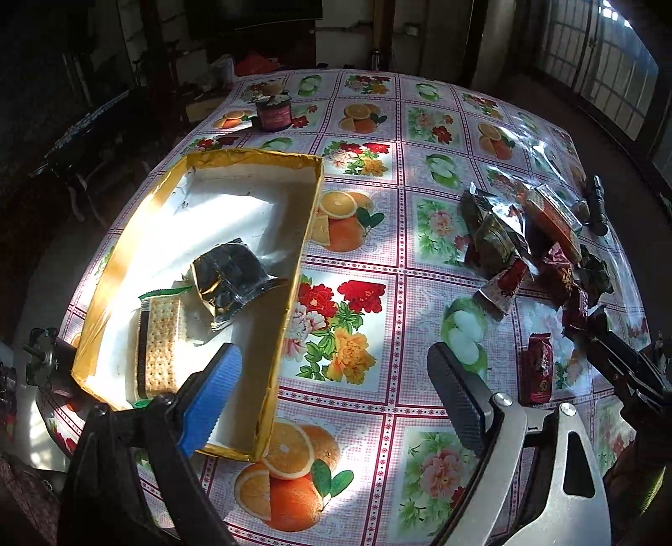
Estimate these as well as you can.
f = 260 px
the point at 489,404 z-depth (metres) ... 0.066
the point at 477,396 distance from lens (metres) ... 0.070
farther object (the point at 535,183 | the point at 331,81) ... point at 331,81
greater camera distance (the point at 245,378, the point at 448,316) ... point at 448,316
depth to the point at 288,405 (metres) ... 0.170
